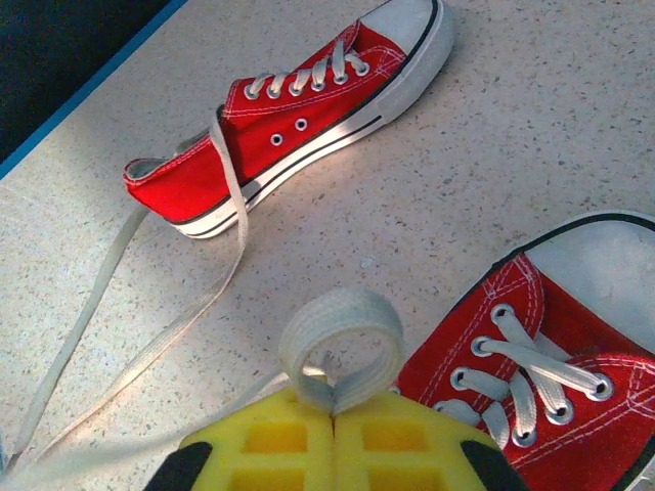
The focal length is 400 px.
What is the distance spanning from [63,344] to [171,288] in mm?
105

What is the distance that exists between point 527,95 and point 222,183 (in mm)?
207

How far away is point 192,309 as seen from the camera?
0.282m

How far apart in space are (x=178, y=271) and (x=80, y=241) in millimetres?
138

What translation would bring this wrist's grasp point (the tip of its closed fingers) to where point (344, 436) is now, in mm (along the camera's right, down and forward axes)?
(1, -4, -29)

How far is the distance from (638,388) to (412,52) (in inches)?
8.59

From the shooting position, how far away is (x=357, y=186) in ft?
0.898

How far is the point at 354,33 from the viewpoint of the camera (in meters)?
0.285

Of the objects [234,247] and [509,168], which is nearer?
[509,168]

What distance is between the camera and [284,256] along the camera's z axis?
0.272m

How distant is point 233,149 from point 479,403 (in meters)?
0.209

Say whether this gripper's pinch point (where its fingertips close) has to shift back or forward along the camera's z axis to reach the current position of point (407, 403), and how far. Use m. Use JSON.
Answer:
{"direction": "back", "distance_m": 0.017}

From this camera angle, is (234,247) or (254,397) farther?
(234,247)

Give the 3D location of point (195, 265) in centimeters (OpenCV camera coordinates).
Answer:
(-10.0, 1.2, 30.1)

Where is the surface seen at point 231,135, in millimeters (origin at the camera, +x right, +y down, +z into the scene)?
(-64, -75, 264)

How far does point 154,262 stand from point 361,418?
290mm

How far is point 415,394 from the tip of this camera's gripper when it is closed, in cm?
8.3

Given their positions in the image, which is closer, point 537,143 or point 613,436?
point 613,436

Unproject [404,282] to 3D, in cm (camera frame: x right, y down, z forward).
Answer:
(4.4, 1.9, 23.1)

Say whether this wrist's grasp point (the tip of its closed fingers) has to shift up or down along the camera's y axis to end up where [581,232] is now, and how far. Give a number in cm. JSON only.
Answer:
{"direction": "up", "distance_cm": 4.1}

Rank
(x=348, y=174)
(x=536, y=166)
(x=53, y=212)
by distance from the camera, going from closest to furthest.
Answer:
(x=536, y=166) < (x=348, y=174) < (x=53, y=212)

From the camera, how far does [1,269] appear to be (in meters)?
0.405

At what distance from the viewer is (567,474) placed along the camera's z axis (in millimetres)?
141

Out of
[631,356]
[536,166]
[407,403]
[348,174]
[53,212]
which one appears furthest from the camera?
[53,212]

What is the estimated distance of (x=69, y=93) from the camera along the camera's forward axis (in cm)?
54.8

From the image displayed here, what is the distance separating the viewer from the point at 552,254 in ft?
0.535

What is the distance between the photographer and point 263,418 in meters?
0.071
